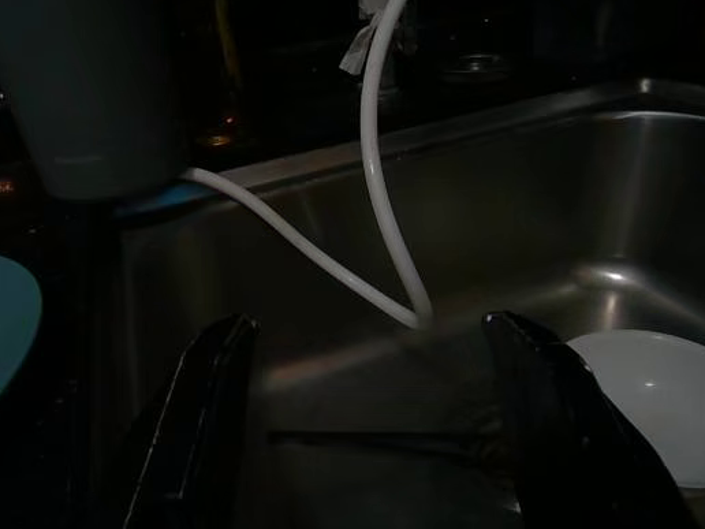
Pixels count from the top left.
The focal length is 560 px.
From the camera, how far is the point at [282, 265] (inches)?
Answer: That's 18 in.
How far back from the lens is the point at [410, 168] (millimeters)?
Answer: About 464 mm.
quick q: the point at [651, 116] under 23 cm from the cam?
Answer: no
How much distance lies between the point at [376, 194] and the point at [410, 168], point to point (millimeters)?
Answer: The distance is about 151 mm.
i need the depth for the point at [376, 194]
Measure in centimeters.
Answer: About 32 cm.
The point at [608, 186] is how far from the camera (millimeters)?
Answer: 531 mm from the camera.
